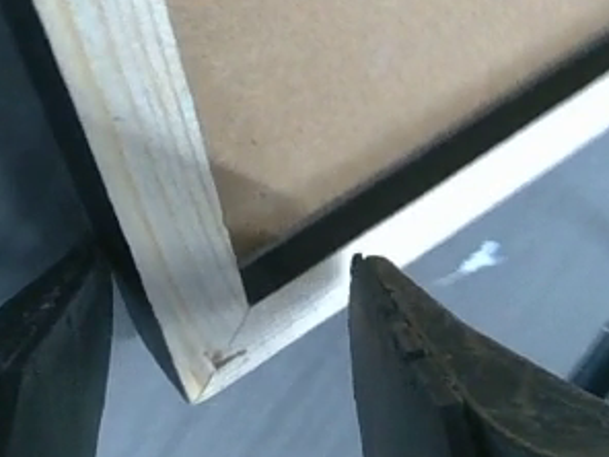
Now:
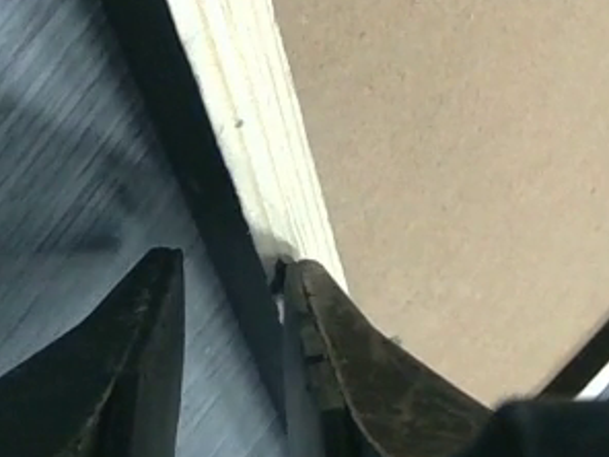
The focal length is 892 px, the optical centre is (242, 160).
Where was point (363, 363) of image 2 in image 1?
on the gripper
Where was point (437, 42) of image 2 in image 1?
out of view
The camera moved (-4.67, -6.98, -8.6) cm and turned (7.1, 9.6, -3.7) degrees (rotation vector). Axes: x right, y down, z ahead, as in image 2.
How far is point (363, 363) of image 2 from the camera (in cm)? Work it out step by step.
Match in image 1: it moves with the camera, so can't triangulate
Estimated depth: about 9.3 cm
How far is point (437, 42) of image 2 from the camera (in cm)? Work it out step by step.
Match in image 1: out of view, so can't triangulate
Estimated depth: about 16.4 cm
